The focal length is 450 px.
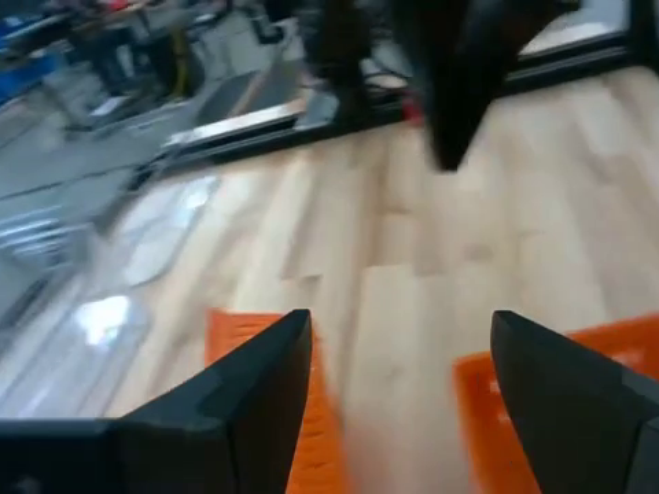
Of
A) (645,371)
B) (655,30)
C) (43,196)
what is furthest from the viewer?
(43,196)

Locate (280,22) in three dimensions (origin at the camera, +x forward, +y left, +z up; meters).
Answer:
(0.978, 0.104, 0.489)

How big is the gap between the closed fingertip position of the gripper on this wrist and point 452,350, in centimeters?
21.5

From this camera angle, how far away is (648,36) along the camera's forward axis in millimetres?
466

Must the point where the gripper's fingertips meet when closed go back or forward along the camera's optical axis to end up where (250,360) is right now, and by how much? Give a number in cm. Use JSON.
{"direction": "back", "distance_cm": 3.1}

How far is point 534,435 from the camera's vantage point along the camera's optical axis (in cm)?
8.2

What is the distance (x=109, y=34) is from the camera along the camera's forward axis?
406.8cm

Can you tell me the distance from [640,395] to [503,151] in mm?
442

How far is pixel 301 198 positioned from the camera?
53.2 centimetres

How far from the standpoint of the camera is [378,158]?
540 millimetres

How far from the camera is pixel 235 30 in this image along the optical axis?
446.0 centimetres

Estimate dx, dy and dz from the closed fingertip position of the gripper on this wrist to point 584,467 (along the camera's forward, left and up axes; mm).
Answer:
(-41, -22, -15)

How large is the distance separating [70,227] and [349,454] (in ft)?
1.147

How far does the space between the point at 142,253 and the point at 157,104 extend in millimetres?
4179

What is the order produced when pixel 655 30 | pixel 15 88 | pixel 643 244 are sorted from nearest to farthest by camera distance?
1. pixel 643 244
2. pixel 655 30
3. pixel 15 88

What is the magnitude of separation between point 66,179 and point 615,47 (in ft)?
13.126

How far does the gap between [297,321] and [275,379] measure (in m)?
0.023

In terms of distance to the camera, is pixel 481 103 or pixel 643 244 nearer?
pixel 481 103

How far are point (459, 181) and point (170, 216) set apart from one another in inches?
15.05

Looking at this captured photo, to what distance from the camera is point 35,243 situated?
46.7 centimetres

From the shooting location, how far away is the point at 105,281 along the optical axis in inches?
17.48

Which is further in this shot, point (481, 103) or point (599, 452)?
point (481, 103)

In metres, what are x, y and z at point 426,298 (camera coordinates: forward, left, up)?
(0.348, -0.077, -0.041)

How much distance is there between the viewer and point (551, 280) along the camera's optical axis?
0.318 meters

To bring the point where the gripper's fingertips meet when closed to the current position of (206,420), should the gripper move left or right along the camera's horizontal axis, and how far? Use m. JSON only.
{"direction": "left", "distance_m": 0.034}

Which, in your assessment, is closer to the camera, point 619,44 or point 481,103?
point 481,103

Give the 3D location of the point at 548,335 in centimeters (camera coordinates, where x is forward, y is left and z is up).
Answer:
(8.6, -4.4, -1.8)
